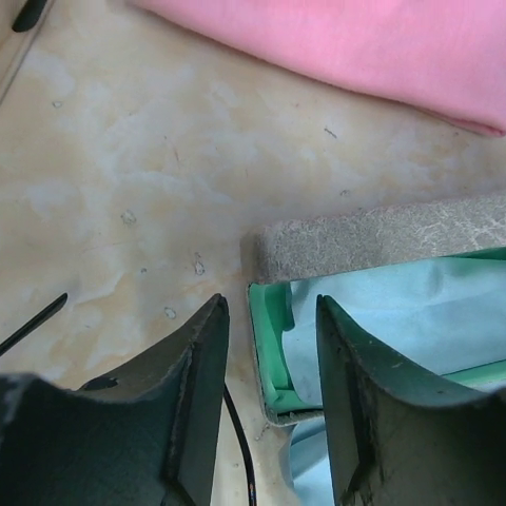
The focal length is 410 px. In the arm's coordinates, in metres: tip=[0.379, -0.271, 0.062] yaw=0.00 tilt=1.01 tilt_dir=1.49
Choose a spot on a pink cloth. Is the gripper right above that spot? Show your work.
Pink cloth: at (444, 57)
Going straight down, the gripper lands at: (264, 306)
Error right in the image ≈ 0.083 m
Error up in the image ≈ 0.115 m
Image right, in the arm's axes = (cos(yaw), sin(yaw)) = (cos(0.00), sin(0.00)) = (1.000, 0.000)
Image up, in the arm's axes = (-sin(yaw), cos(yaw)) = (0.000, 1.000)
Move = error right * image right + error up * image up = 0.083 * (1.000, 0.000) + 0.115 * (0.000, 1.000) = (0.083, 0.115) m
New position = tip + move = (0.379, -0.271) + (0.083, 0.115) = (0.462, -0.156) m
Length of the move = sqrt(0.083^2 + 0.115^2) = 0.142 m
Lined up (within 0.02 m)? 0.142 >= 0.02, so no
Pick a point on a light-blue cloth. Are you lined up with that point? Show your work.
Light-blue cloth: at (455, 315)
Going straight down, the gripper lands at: (264, 306)
Error right in the image ≈ 0.094 m
Error up in the image ≈ -0.005 m
Image right, in the arm's axes = (cos(yaw), sin(yaw)) = (cos(0.00), sin(0.00)) = (1.000, 0.000)
Image up, in the arm's axes = (-sin(yaw), cos(yaw)) = (0.000, 1.000)
Move = error right * image right + error up * image up = 0.094 * (1.000, 0.000) + (-0.005) * (0.000, 1.000) = (0.094, -0.005) m
New position = tip + move = (0.379, -0.271) + (0.094, -0.005) = (0.473, -0.276) m
Length of the move = sqrt(0.094^2 + (-0.005)^2) = 0.094 m
Lined up (within 0.02 m)? 0.094 >= 0.02, so no
